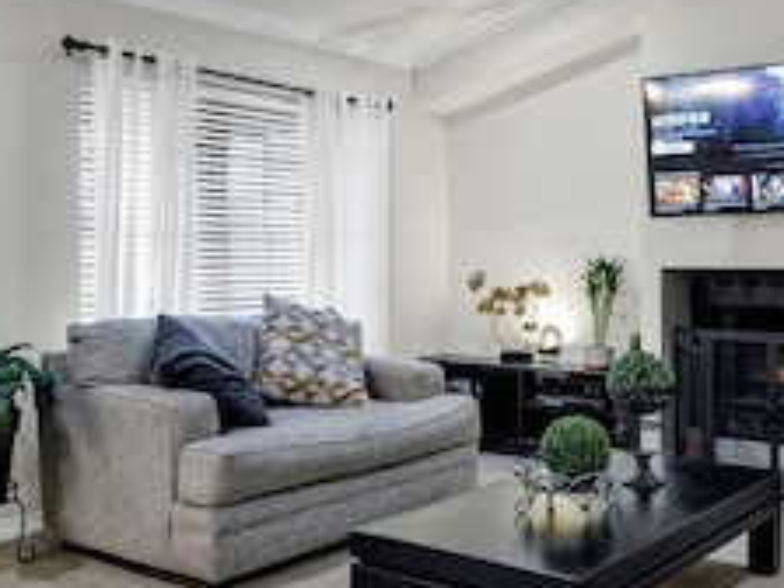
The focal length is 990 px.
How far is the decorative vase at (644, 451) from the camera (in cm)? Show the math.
Endpoints: (640, 410), (646, 494)
Physical span ~ 28.9 cm
Apparent span = sqrt((646 - 640)**2 + (494 - 410)**2) = 84 px
Depth = focal length * physical span / apparent span = 990 * 28.9 / 84 = 340.6 cm
